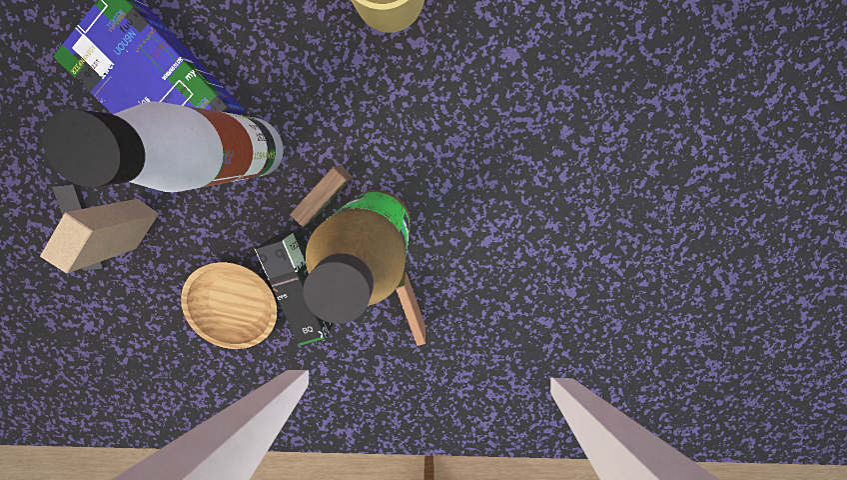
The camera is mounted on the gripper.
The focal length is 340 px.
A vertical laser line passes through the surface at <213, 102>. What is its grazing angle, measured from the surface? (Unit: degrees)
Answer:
89 degrees
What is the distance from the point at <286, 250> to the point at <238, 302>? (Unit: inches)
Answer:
4 inches
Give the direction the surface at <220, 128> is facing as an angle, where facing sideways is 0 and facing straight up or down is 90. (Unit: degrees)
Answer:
0 degrees
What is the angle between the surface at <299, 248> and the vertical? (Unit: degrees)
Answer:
0 degrees
